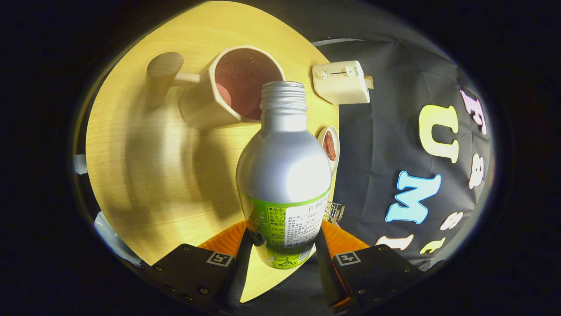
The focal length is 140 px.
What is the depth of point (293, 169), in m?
0.07
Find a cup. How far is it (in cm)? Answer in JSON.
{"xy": [207, 95], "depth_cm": 10.4}
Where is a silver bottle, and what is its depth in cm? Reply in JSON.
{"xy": [283, 172], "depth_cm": 7.2}
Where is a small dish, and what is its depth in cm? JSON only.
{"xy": [330, 128], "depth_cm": 48.6}
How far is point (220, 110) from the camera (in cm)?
11.9
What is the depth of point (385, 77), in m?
0.50
